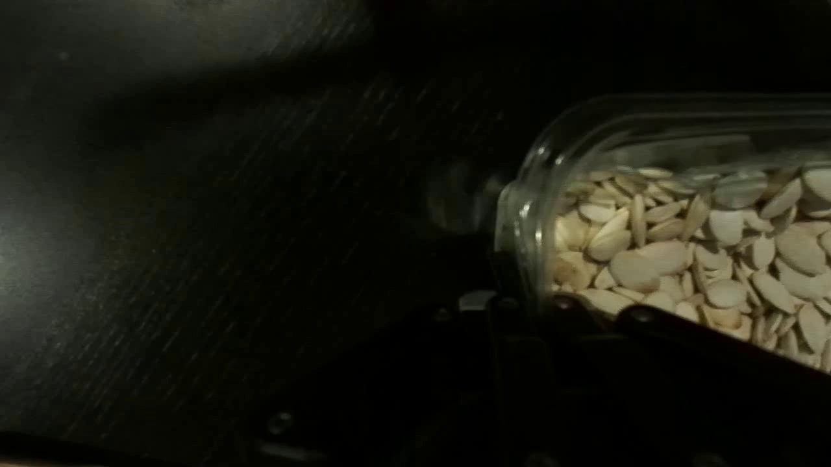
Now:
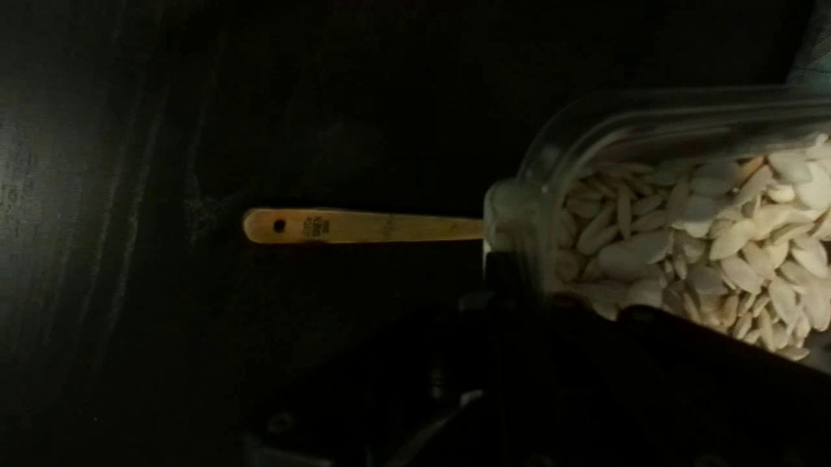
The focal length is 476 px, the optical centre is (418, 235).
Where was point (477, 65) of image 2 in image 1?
[437, 274]
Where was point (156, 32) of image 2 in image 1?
out of view
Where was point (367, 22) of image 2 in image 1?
[256, 177]
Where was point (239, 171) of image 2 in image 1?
out of view
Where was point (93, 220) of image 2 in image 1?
out of view
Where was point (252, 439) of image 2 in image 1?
on the gripper
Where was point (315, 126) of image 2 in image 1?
[127, 324]
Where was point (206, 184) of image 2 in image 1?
out of view
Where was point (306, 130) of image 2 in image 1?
[110, 327]
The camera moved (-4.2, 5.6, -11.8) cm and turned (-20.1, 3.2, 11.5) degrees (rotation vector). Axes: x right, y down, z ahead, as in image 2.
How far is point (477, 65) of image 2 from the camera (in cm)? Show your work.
Match in image 1: (437, 274)
Lens distortion: small
Without the rotation = (437, 274) rotated by (20.1, -3.2, -11.5) degrees = (401, 103)
Shift in x = 401 − 477 = -76 px
Pixels from centre = 401 − 418 = -17 px
Depth = (focal length × move right − pixels from centre × move ahead) ÷ shift = (476 × (-4.2) − (-17) × (-11.8)) ÷ (-76) = (-1999.2 − 200.6) ÷ (-76) = -2199.8 ÷ (-76) = 28.9 cm
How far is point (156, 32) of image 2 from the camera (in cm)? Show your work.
Match in image 1: out of view, so can't triangulate
Depth ≈ 22.8 cm
